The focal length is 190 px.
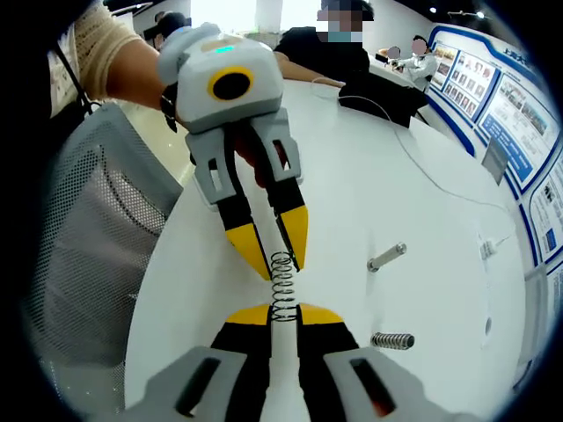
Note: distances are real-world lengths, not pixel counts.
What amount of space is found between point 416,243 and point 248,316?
249mm

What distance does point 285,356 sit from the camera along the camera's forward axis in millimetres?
140

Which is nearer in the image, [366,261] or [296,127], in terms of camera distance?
[366,261]

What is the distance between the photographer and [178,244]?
0.185m

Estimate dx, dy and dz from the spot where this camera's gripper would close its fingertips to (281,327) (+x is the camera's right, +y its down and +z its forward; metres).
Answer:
(-0.007, 0.043, 0.029)

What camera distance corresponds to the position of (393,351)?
0.142 m

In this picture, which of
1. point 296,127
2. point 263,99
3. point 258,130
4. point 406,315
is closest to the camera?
point 263,99

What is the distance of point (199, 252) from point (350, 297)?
169 mm

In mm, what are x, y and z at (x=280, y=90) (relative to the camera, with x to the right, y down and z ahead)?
(-3, -89, 108)

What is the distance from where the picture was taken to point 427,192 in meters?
0.278

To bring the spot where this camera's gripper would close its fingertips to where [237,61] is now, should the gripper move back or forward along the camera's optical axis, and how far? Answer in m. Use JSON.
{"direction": "back", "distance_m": 0.053}

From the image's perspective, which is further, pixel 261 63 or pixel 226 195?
pixel 226 195

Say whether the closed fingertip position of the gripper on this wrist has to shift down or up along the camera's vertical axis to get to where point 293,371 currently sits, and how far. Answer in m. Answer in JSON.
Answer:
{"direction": "down", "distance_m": 0.085}

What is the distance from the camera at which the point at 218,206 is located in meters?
0.126

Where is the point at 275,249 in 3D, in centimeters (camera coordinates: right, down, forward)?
(-1.0, 3.4, 19.6)

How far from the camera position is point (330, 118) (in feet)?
1.173

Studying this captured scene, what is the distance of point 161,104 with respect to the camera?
140mm

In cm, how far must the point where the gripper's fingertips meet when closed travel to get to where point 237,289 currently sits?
6.8

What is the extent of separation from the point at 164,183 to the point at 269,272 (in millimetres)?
179

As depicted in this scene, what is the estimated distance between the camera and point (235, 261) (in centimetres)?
18.4

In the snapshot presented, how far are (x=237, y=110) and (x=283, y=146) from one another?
0.044 metres

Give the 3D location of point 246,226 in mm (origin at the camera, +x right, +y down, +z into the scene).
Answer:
(-27, 6, 128)

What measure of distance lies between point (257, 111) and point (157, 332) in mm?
230

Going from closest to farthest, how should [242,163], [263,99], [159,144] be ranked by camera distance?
[263,99], [242,163], [159,144]

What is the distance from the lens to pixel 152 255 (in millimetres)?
173

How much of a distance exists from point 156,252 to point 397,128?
0.577 metres

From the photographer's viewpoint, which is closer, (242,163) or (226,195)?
(226,195)
